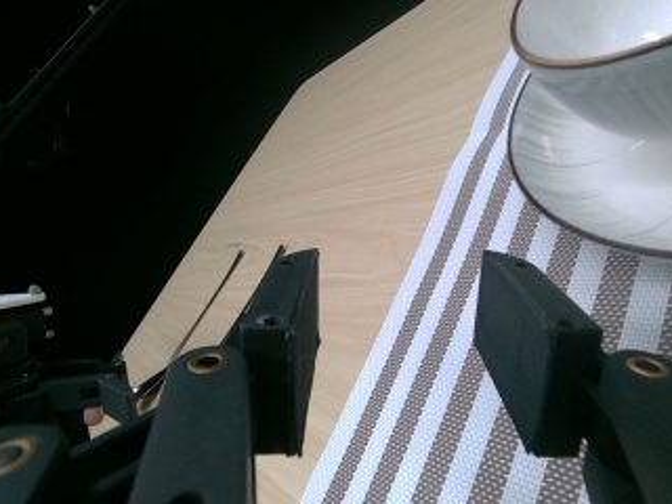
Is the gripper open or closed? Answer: The gripper is open.
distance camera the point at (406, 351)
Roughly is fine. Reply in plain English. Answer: Roughly 21 cm from the viewpoint.
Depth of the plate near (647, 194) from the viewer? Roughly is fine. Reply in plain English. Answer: About 15 cm from the camera.
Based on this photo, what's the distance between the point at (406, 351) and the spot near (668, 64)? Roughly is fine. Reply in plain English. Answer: Roughly 15 cm.
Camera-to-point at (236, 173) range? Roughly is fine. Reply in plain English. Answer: That's 133 cm.
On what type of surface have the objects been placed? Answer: A light wooden table with a striped placemat.
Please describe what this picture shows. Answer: A black two-fingered gripper is positioned above a light wooden table, with a pale, dark-rimmed bowl or cup resting on a matching plate on a white and brown striped placemat at the right, and thin dark metallic items at the left.
